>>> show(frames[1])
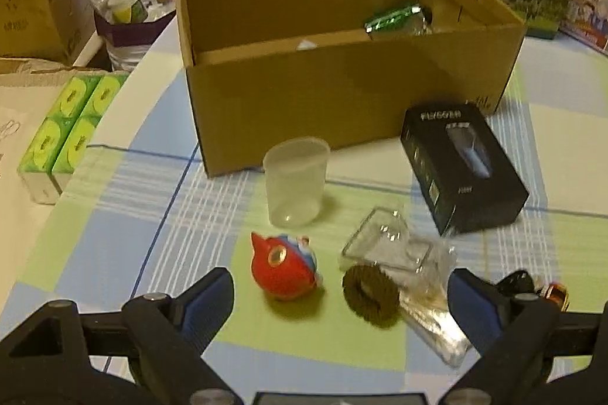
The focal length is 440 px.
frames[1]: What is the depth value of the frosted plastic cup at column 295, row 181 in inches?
About 13.7 inches
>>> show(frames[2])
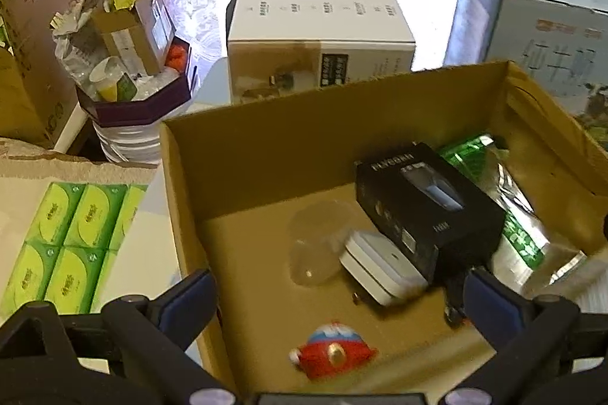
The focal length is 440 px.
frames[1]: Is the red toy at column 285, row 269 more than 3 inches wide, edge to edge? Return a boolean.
False
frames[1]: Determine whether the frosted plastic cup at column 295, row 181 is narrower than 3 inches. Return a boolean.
True
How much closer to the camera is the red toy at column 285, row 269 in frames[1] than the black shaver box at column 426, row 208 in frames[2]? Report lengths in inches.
2.4 inches
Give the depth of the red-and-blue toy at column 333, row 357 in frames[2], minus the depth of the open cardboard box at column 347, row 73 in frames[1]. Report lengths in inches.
-4.0 inches
